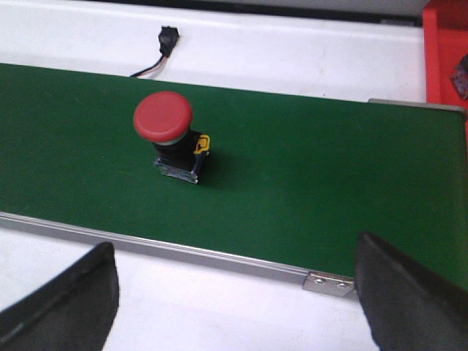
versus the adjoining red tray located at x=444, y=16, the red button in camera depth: closer
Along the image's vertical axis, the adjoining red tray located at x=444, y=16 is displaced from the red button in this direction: up.
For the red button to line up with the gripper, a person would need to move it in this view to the right.
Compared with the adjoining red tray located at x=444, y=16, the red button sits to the left in the photo.
